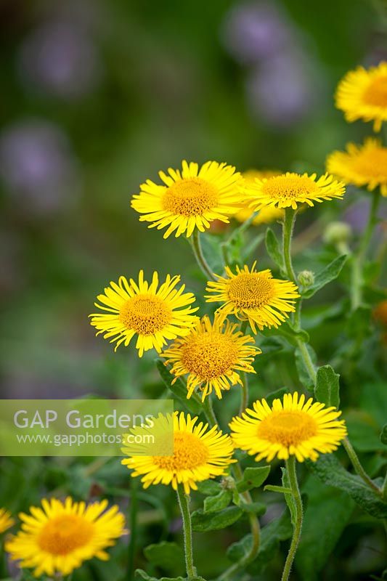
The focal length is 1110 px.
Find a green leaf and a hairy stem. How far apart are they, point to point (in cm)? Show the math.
Green leaf: pixel (348, 484), depth: about 25.7 cm
Hairy stem: pixel (200, 255), depth: about 26.6 cm
Gap across the image: about 6.3 cm
Depth gap = 26.6 - 25.7 = 0.9 cm
Distance = sqrt(gap across the image^2 + depth gap^2) = sqrt(6.3^2 + 0.9^2) = 6.4 cm
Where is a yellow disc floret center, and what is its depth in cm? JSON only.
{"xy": [287, 428], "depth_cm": 23.0}
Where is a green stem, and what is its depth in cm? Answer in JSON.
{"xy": [362, 255], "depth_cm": 31.9}
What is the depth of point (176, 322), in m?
0.247
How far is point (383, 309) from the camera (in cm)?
32.7
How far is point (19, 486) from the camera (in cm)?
32.2
